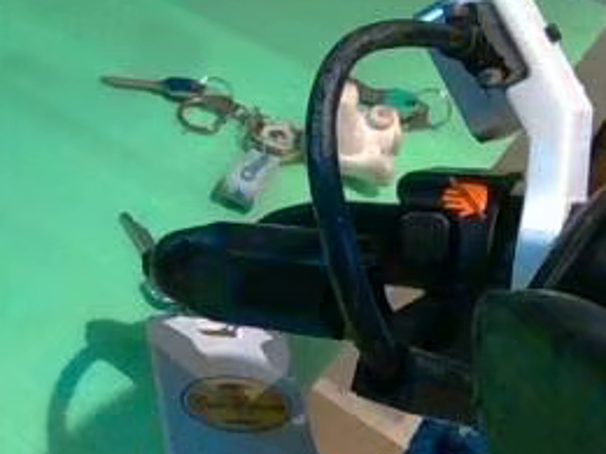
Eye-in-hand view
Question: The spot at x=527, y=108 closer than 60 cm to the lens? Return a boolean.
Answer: True

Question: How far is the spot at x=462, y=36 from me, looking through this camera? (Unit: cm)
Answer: 23.6 cm.

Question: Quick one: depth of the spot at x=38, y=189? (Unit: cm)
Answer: 35.6 cm.

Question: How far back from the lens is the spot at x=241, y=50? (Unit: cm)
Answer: 48.2 cm.

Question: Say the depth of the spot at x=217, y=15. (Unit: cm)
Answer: 50.4 cm.

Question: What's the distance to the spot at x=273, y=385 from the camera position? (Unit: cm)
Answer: 31.5 cm.

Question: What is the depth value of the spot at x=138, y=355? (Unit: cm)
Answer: 31.0 cm.

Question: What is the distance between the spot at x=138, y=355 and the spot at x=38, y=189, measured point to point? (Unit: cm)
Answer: 8.8 cm.

